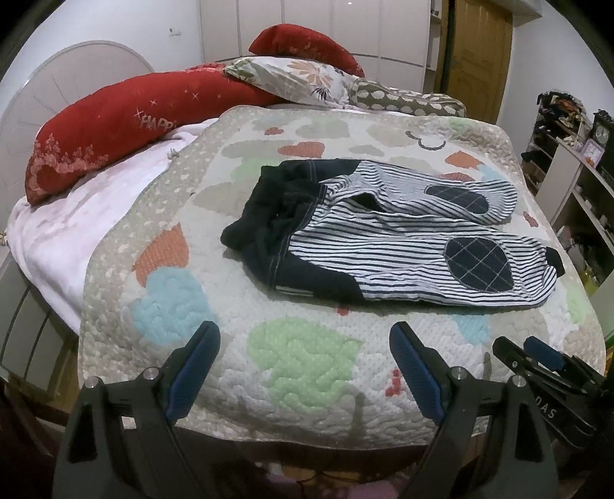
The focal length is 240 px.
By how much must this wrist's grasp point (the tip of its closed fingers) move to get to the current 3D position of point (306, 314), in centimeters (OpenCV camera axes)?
(0.1, 1.4, 6.8)

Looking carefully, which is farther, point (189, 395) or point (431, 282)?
point (431, 282)

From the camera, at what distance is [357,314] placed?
0.648ft

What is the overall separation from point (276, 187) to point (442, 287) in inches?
8.42

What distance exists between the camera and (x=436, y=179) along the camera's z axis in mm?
338

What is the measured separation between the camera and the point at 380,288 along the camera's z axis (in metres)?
0.188

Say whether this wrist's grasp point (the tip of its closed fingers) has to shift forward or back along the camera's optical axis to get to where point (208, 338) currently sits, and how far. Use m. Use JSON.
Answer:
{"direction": "back", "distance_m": 0.033}

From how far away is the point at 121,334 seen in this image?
18.9cm

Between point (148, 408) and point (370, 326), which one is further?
point (370, 326)

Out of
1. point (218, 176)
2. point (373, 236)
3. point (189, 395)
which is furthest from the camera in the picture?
point (218, 176)

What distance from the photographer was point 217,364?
17.6 centimetres

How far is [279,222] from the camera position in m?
0.253

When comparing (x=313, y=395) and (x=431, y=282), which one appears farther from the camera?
(x=431, y=282)

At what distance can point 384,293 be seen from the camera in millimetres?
187

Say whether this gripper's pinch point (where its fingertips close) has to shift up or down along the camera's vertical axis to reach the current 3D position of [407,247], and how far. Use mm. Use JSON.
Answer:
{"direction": "up", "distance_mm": 47}

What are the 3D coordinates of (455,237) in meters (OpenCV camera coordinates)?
(0.183, -0.025, 0.245)

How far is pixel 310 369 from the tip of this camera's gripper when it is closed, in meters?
0.069

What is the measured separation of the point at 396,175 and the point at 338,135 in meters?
0.198

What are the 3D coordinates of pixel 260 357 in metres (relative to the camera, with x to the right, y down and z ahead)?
(-0.036, 0.080, 0.177)

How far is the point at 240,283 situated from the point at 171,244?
0.108 meters

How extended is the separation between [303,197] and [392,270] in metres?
0.128

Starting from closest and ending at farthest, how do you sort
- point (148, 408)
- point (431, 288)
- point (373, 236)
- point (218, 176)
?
1. point (148, 408)
2. point (431, 288)
3. point (373, 236)
4. point (218, 176)

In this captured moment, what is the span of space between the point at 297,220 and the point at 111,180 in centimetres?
52.3

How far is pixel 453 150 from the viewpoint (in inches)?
17.07

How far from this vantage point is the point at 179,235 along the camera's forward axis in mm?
260

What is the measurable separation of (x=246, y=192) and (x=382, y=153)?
0.273 meters

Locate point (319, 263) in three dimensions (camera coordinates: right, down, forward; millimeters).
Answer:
(13, 5, 224)
